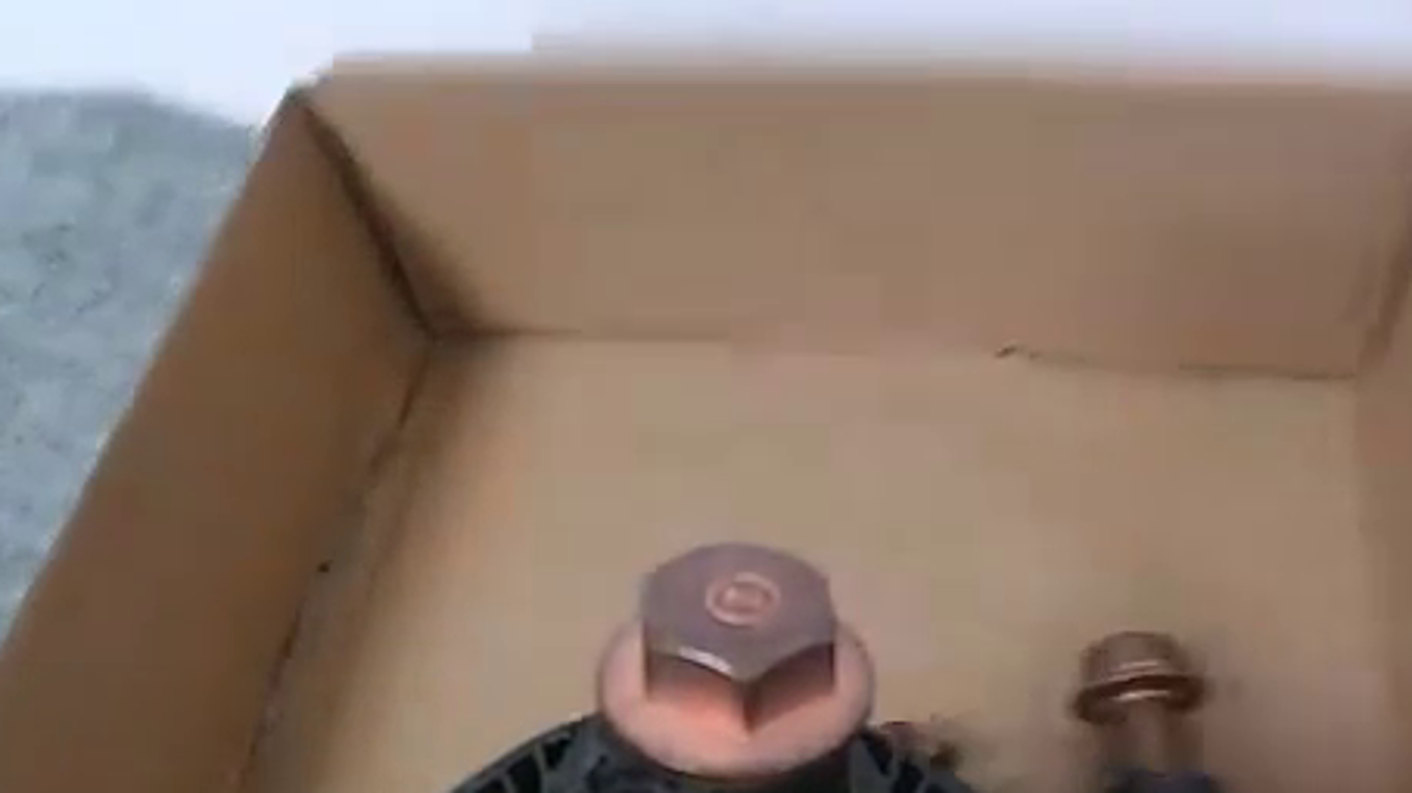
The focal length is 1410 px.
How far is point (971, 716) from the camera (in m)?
0.239
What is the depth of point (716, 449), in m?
0.272
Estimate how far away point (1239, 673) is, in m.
0.240
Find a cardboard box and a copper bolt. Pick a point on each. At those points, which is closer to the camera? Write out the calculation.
Cardboard box: at (1062, 352), depth ~ 27.3 cm
Copper bolt: at (1136, 676), depth ~ 22.7 cm
Depths: 22.7 < 27.3
Closer: copper bolt
